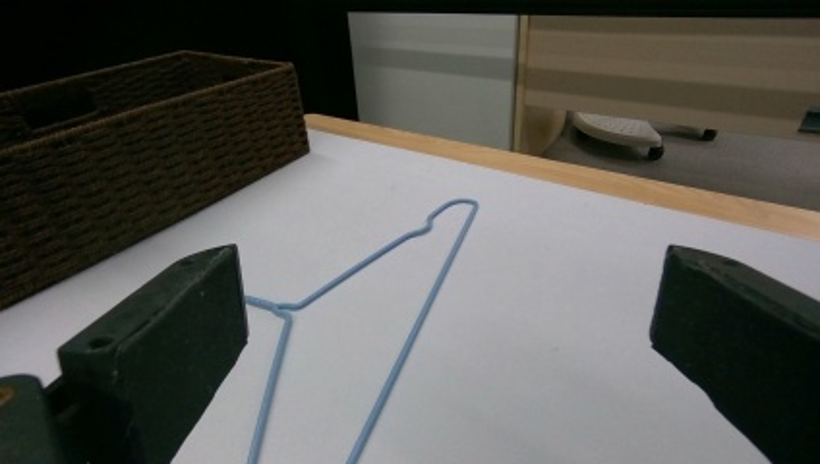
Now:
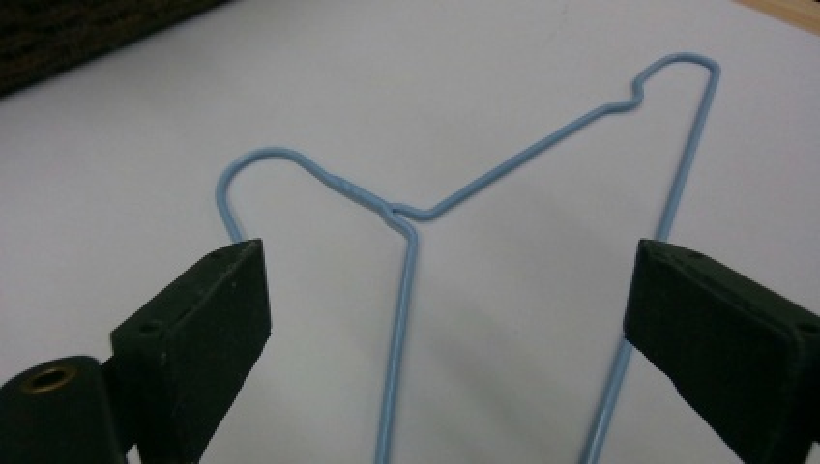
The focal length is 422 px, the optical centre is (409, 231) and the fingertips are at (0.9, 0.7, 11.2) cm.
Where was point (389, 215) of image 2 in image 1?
[276, 310]
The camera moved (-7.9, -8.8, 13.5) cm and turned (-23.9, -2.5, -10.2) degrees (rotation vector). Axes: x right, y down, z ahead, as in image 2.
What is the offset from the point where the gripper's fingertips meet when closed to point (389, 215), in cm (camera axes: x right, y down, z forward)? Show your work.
In image 1: (276, 310)
Lens distortion: small
Corrected for the turn = (276, 310) rotated by (23.9, 2.5, 10.2) degrees = (298, 109)
Parallax in y = 109 − 215 = -106 px
Pixels from centre = 109 − 231 = -122 px
Depth = (focal length × move down − pixels from centre × move ahead) ÷ parallax = (422 × (-8.8) − (-122) × 13.5) ÷ (-106) = (-3713.6 − (-1647)) ÷ (-106) = -2066.6 ÷ (-106) = 19.5 cm
Right of the camera = (x − centre x) × depth ÷ focal length = (389 − 409) × 19.5 ÷ 422 = -0.9 cm
Down from the camera = (y − centre y) × depth ÷ focal length = (215 − 231) × 19.5 ÷ 422 = -0.7 cm
From the fingertips = (right, down, depth) − fingertips = (-0.9, -0.7, 19.5) − (0.9, 0.7, 11.2) = (-1.8, -1.4, 8.3) cm
Is that point where the fingertips would close? no
